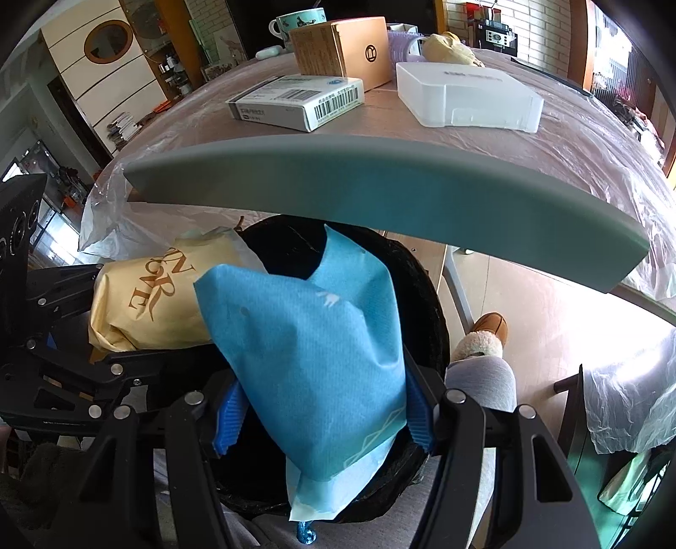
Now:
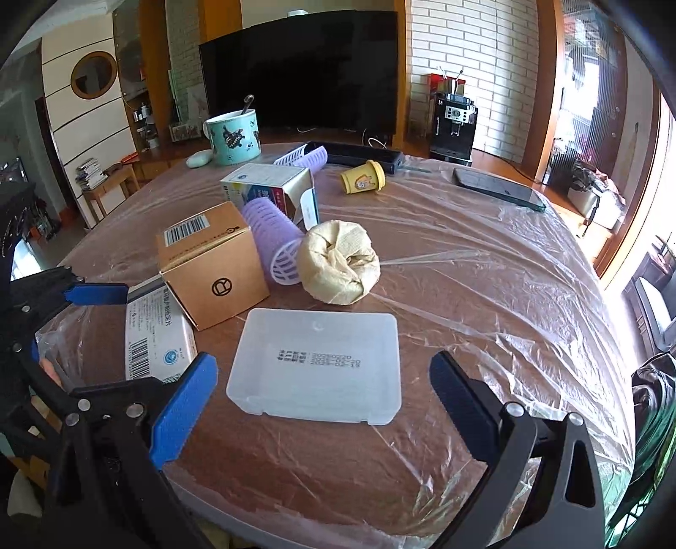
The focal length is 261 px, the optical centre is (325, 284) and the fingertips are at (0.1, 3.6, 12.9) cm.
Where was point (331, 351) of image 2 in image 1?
[481, 75]
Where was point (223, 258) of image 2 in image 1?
[373, 30]
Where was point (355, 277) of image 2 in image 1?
[475, 61]
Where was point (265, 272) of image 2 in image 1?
[392, 61]
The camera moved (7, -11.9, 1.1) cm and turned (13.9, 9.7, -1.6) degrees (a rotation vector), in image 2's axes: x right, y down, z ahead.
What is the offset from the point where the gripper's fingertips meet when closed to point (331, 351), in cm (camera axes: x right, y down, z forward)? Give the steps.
Match in image 1: (481, 75)
Lens distortion: too large to triangulate
Depth by eye ~ 11.7 cm
Right of the camera = (x - centre x) * depth / focal length = (331 - 325) * 11.7 / 261 = 0.3 cm
Down from the camera = (y - centre y) * depth / focal length = (351 - 284) * 11.7 / 261 = 3.0 cm
From the fingertips = (right, down, depth) - fingertips = (0.3, 3.0, 11.7) - (0.1, 3.6, 12.9) = (0.2, -0.6, -1.2) cm
Would closing now pinch that exact spot? yes
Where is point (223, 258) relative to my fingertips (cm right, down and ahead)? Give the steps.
Match in image 1: (373, 30)
Lens distortion: too large to triangulate
Depth by eye ~ 13.5 cm
Right of the camera ~ -5.6 cm
Down from the camera ~ -1.4 cm
From the fingertips = (right, down, depth) - fingertips = (-5.6, -1.4, 13.5) - (0.1, 3.6, 12.9) = (-5.7, -5.0, 0.6) cm
Would closing now pinch that exact spot? no
